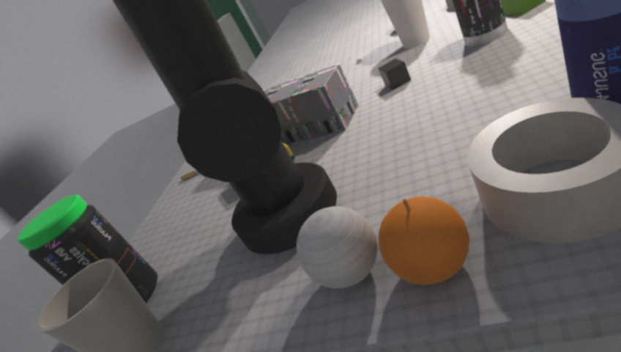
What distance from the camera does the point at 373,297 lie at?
0.322 metres

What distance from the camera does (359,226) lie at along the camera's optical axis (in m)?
0.316

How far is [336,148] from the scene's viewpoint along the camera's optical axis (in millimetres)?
554

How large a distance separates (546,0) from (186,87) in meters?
0.566

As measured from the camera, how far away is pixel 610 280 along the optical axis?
0.813ft

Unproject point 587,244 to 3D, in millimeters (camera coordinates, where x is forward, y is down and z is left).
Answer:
(273, 46, -186)

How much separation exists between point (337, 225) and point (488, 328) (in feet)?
0.401

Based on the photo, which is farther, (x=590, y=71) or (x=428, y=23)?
(x=428, y=23)

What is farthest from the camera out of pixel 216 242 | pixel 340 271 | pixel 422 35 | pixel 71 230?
pixel 422 35

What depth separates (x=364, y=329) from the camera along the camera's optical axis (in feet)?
0.992

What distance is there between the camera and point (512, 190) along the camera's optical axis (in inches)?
10.86

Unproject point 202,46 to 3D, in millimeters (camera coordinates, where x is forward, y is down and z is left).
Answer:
(346, -110, 92)

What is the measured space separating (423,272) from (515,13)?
524mm

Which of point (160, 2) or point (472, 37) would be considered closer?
point (160, 2)

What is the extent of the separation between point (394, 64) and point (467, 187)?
0.295 meters

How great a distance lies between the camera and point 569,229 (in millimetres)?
274

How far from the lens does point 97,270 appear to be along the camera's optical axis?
405mm
